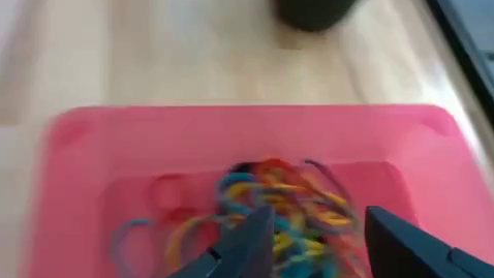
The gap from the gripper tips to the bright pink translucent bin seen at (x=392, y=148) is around 0.18 m.
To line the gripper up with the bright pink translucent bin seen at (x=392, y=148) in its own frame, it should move 0.07 m to the right and 0.03 m down.
